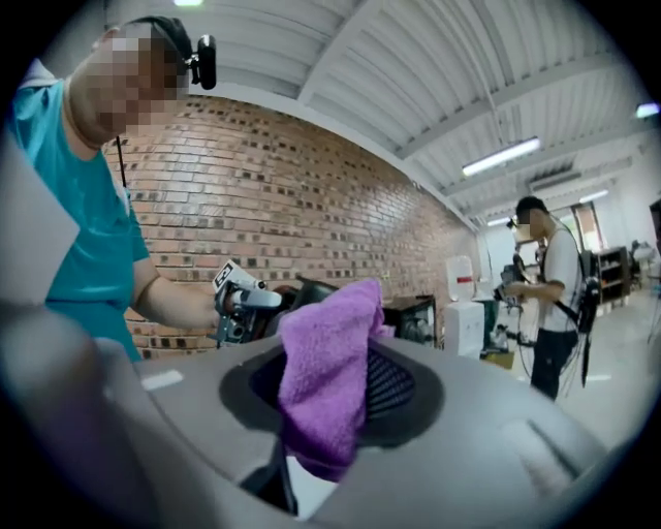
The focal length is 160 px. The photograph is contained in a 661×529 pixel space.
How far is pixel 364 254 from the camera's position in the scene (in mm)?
1112

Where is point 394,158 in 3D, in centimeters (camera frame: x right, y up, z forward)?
(76.8, 124.2, 169.4)

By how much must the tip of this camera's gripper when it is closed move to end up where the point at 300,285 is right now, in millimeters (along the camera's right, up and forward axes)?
(-170, -99, 714)

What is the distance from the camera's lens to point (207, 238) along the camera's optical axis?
0.60 meters

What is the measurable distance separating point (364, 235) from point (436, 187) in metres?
2.69

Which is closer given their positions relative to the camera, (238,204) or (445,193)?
(238,204)

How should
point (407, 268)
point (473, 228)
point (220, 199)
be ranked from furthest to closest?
point (473, 228) > point (407, 268) > point (220, 199)

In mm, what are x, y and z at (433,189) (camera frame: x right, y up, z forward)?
(1733, 1171, 2296)

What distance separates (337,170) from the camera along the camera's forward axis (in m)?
1.11

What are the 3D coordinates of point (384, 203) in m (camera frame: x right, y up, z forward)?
(0.483, 0.507, 1.369)

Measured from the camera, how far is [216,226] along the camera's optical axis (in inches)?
24.87

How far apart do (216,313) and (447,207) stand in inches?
144.50

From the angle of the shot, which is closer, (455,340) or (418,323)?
(418,323)

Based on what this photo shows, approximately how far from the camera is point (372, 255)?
3.801 feet

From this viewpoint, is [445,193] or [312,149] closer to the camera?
[312,149]

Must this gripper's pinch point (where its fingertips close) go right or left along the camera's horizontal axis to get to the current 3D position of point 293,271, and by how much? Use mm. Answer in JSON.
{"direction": "left", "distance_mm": 201}

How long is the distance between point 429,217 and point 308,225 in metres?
1.84

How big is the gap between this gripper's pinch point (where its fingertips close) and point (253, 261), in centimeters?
71.2

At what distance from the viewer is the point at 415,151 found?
5.504ft

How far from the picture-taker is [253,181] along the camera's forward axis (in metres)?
0.76

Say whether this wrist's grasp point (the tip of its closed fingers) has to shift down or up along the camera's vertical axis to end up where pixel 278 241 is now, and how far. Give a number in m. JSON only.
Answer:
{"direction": "up", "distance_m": 0.138}

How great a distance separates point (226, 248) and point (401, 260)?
133.7cm

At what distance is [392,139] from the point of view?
5.630 feet

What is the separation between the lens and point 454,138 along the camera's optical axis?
59.12 inches

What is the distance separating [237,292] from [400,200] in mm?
1710

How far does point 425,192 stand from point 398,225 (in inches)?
45.77

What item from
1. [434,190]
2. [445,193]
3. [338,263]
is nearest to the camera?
[338,263]
